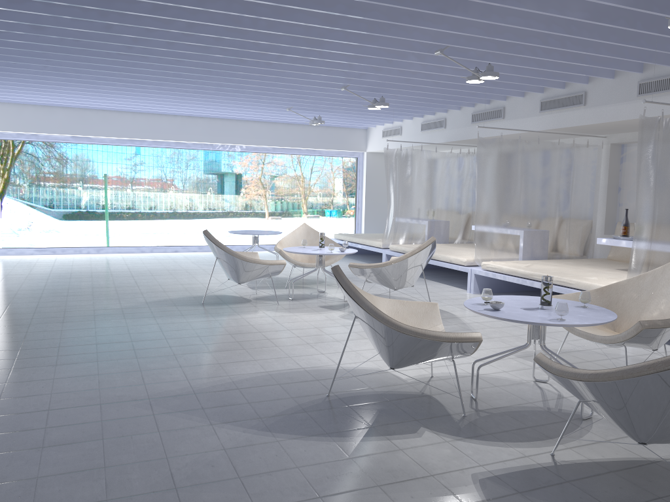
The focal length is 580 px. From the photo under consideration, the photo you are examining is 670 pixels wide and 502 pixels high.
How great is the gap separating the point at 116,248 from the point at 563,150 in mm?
7411

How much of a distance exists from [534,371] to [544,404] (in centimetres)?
65

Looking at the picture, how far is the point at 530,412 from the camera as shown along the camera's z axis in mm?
3145

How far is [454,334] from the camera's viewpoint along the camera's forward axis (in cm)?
292

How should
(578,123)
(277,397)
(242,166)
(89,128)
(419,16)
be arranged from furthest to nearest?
(242,166) > (89,128) > (578,123) > (419,16) > (277,397)

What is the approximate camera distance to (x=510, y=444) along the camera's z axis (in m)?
2.73

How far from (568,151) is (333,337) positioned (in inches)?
176

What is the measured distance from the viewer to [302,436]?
2.76 metres

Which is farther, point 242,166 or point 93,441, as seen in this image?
point 242,166

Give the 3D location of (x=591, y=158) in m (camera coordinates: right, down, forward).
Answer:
(3.33, -1.20, 7.51)

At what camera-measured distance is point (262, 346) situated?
4.36m

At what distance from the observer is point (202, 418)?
2960mm

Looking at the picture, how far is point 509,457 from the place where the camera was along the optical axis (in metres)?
2.59

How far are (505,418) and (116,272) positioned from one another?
6238 mm

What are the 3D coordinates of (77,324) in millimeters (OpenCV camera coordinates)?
(-2172, 621, 4895)

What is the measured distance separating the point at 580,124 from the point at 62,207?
935cm

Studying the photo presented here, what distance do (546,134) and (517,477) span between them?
6.16m

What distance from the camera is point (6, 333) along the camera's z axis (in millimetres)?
4555

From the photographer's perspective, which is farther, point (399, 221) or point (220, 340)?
point (399, 221)

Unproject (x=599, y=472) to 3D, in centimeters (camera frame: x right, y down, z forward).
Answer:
(113, 95, 247)

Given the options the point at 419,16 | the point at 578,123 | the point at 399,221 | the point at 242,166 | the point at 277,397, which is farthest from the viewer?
the point at 242,166

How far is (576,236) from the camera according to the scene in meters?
7.54
